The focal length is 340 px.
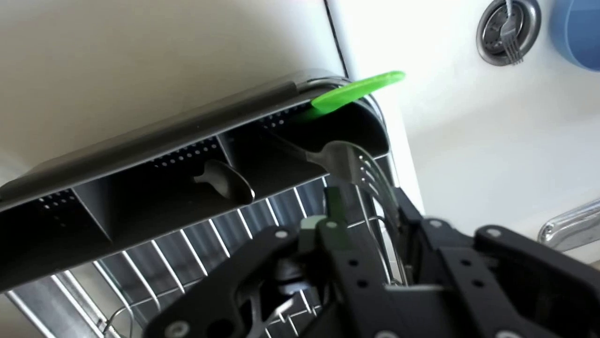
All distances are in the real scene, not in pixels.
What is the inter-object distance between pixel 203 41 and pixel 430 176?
468mm

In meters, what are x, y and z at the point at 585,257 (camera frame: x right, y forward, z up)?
(0.409, 0.495, -0.125)

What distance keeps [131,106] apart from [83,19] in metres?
0.08

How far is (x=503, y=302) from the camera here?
79 mm

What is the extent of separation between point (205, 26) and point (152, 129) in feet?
0.43

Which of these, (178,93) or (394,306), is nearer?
(394,306)

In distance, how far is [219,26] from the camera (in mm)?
324

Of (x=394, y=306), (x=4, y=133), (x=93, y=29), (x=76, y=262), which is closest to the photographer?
(x=394, y=306)

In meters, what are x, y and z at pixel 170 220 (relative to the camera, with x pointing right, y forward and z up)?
(-0.088, 0.231, -0.034)

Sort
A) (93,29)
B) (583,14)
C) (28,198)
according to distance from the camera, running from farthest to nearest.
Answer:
(583,14) → (93,29) → (28,198)

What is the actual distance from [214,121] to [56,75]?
0.21 meters

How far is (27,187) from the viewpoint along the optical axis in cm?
22.0

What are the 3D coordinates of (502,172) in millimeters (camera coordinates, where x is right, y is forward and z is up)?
(381, 653, -4)

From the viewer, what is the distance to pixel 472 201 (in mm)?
665

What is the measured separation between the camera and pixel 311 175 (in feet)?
0.73

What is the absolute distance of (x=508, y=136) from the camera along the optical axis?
631 millimetres

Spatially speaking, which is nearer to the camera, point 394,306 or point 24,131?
point 394,306

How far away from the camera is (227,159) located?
224 mm

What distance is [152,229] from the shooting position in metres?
0.23

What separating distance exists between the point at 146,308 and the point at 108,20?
293 mm

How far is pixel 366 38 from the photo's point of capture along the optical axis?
13.14 inches

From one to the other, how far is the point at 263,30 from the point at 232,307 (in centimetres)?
29.6
